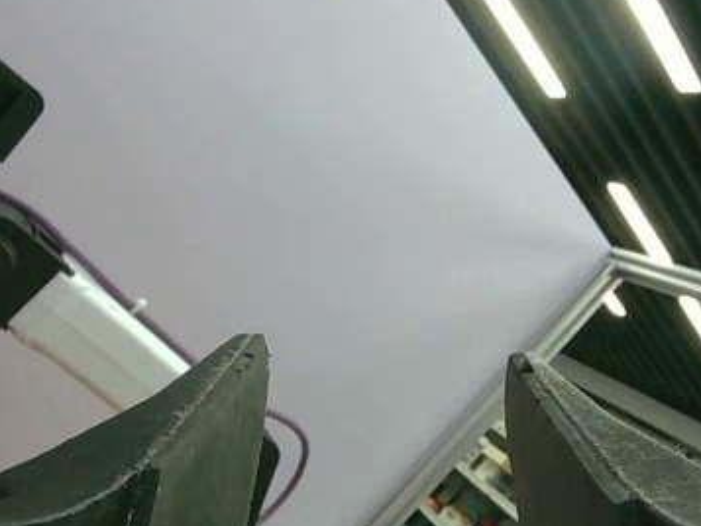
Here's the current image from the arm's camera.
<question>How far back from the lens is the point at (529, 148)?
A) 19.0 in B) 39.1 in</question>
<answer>B</answer>
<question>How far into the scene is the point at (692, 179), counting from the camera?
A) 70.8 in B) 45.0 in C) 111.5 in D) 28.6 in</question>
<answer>C</answer>
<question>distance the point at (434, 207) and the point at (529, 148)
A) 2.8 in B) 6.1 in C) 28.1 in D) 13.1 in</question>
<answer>B</answer>
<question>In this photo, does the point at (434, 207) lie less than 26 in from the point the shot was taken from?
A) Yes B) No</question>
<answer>B</answer>
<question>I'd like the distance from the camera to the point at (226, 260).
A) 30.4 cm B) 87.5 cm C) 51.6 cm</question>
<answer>B</answer>
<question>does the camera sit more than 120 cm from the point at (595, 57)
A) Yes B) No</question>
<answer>A</answer>
